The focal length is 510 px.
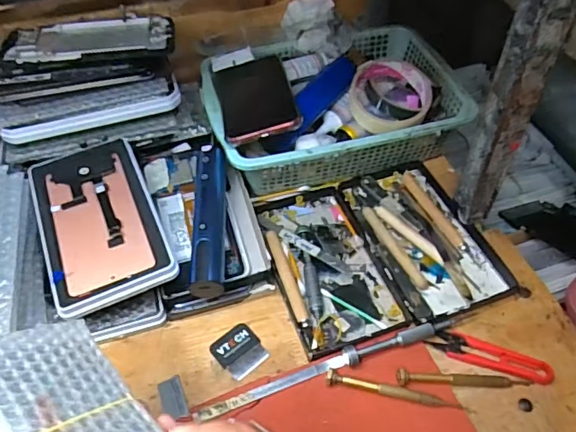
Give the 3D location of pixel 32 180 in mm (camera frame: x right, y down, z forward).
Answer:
(-244, -34, 491)

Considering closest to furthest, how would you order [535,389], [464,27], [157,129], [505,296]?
[535,389]
[505,296]
[157,129]
[464,27]

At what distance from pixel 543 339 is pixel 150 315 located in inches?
13.52

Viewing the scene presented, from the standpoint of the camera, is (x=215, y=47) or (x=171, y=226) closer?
(x=171, y=226)

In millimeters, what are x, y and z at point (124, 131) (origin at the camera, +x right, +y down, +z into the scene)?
(-168, -87, 528)

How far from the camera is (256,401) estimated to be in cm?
41.2

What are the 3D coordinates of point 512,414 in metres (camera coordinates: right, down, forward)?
(0.177, 0.157, 0.405)

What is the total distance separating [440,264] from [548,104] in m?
0.40

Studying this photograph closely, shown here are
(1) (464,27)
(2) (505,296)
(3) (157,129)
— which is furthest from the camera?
(1) (464,27)

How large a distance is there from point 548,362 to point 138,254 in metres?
0.36

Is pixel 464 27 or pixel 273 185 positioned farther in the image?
pixel 464 27

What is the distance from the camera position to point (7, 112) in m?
0.48

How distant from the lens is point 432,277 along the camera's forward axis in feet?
1.59

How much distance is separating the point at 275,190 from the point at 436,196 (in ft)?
0.56

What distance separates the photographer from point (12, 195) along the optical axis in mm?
465

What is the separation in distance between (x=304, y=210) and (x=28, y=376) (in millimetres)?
323

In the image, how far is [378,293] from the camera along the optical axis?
1.556 ft

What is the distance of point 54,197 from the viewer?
481 mm

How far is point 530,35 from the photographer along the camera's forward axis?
371 millimetres

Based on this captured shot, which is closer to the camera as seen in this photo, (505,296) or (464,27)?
(505,296)

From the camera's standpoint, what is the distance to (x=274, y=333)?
45.7 centimetres

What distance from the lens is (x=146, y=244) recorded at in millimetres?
445

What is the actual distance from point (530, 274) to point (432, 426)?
0.18m
